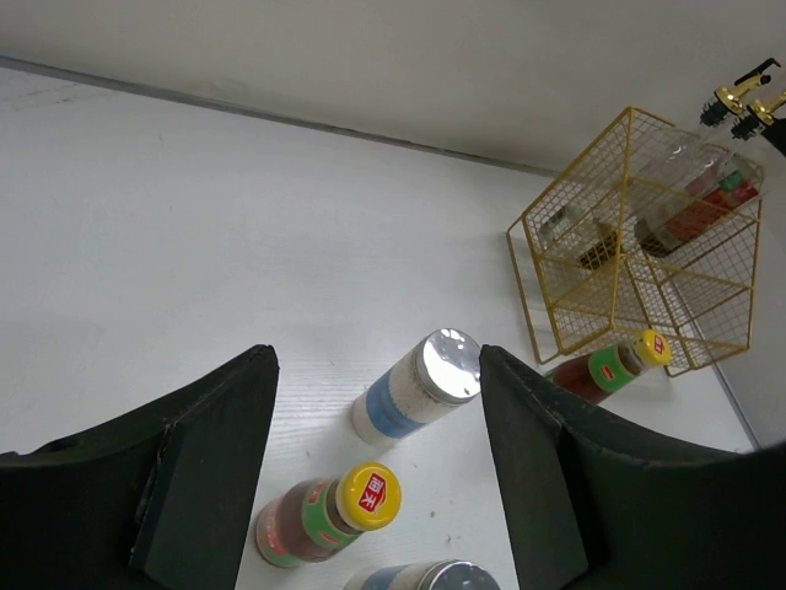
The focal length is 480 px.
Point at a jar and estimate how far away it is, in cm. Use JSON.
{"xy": [435, 380], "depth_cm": 34.4}
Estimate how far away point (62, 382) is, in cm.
37.1
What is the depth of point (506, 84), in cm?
67.9
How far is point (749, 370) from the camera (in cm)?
78.1
